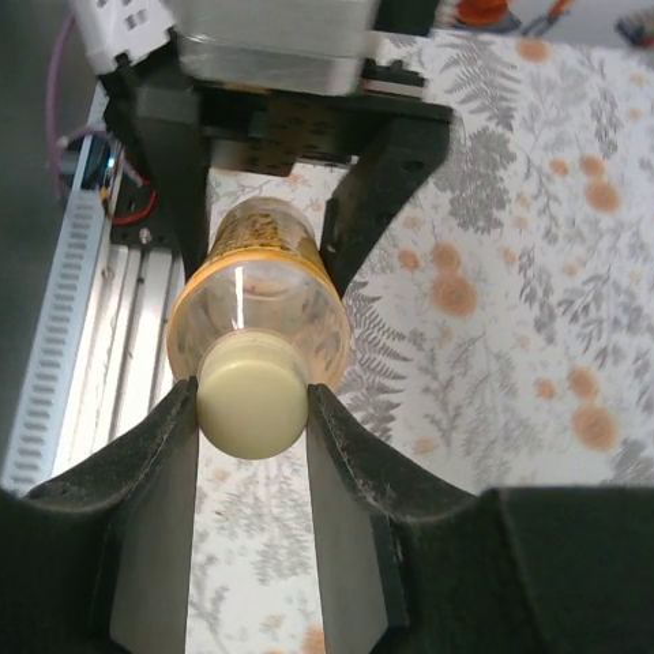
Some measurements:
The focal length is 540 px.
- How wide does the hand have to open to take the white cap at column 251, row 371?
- approximately 2.8 centimeters
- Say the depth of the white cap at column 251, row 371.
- approximately 13.5 centimeters
